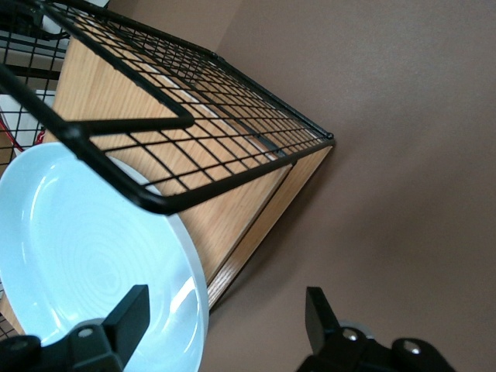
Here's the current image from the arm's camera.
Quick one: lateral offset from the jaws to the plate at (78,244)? Left: 10.8cm.
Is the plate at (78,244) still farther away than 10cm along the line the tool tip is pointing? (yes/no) No.
